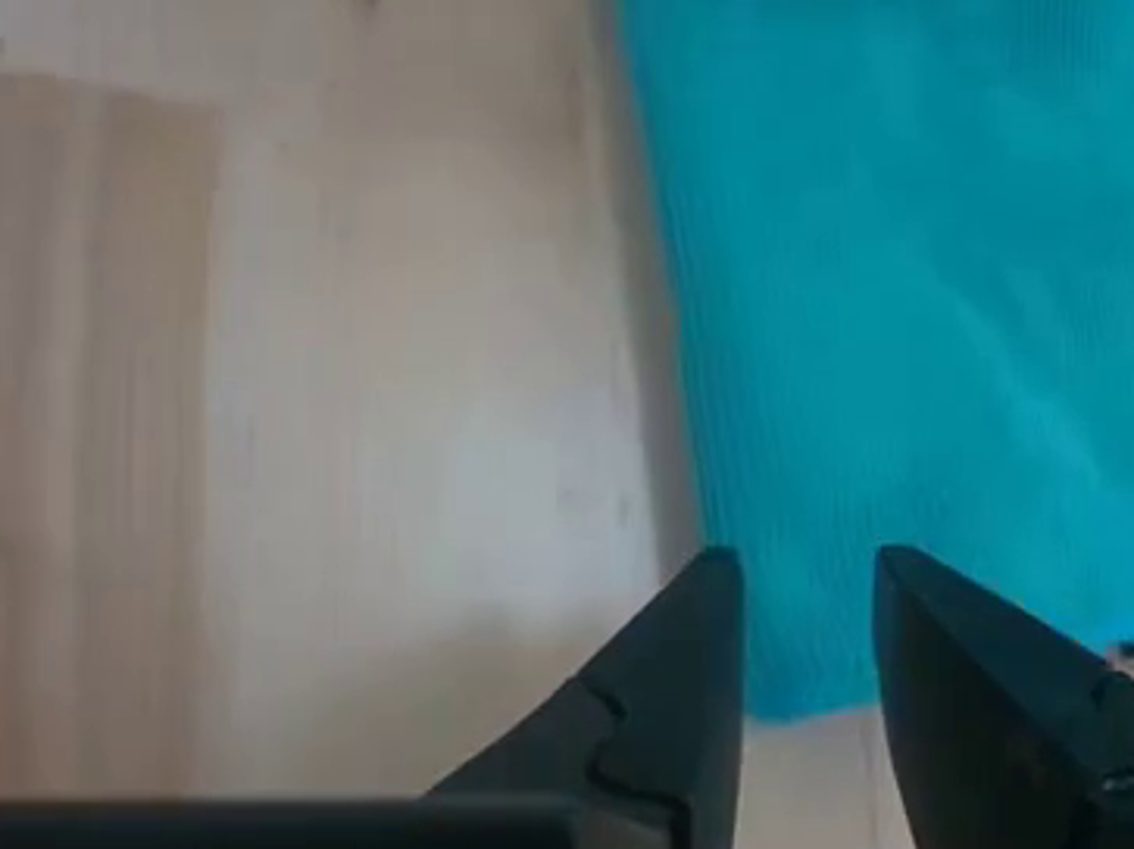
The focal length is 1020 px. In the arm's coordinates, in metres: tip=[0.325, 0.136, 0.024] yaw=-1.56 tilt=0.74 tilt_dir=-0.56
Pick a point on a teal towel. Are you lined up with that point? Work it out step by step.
Teal towel: at (1023, 376)
Going straight down, the gripper lands at: (631, 601)
Gap right in the image ≈ 0.075 m
Gap up in the image ≈ 0.043 m
Image right, in the arm's axes = (cos(yaw), sin(yaw)) = (cos(-1.56), sin(-1.56)) = (0.011, -1.000)
Image up, in the arm's axes = (-sin(yaw), cos(yaw)) = (1.000, 0.011)
Move = gap right × image right + gap up × image up = 0.075 × (0.011, -1.000) + 0.043 × (1.000, 0.011) = (0.044, -0.075) m
New position = tip + move = (0.325, 0.136) + (0.044, -0.075) = (0.369, 0.061) m
Distance to move = √(0.044² + (-0.075)²) = 0.087 m
Lined up (within 0.02 m)? 0.087 ≥ 0.02, so no
